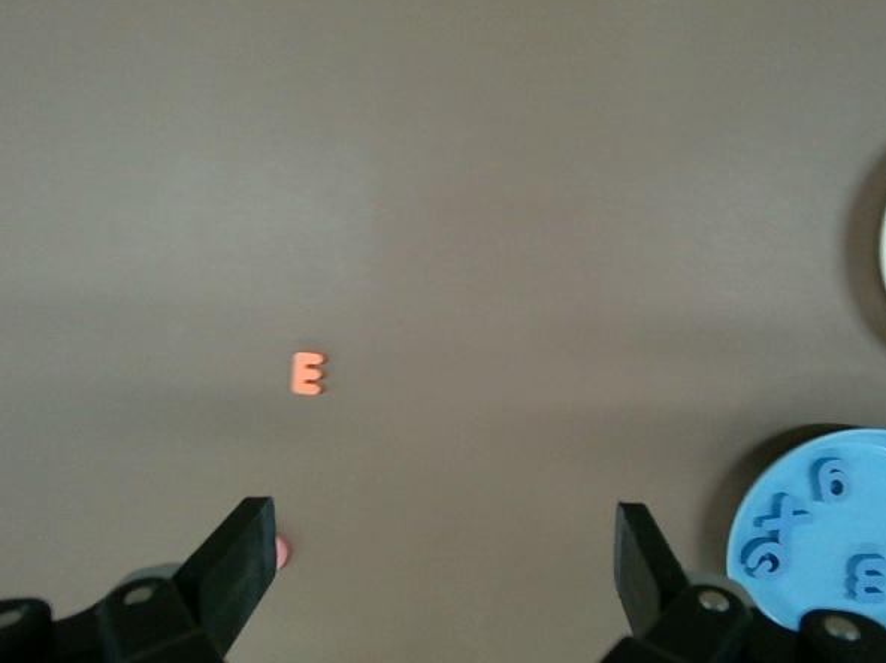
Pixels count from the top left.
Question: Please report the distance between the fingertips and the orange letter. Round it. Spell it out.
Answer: Thirty centimetres.

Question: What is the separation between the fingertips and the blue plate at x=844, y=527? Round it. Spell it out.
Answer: Forty-one centimetres.

